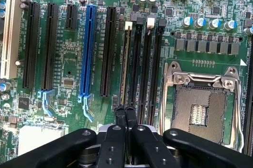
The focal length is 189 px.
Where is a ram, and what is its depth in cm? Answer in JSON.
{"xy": [124, 65], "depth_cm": 18.9}
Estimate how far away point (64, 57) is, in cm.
19.8
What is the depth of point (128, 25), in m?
0.17
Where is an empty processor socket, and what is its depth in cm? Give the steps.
Pixel: (201, 106)
Edges: (173, 109), (223, 116)
Size in the image = sqrt((223 - 173)^2 + (116 - 109)^2) = 50 px
True size ≈ 4.9 cm
Depth = focal length * true size / size in the image = 189 * 4.9 / 50 = 18.5 cm
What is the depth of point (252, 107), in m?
0.18
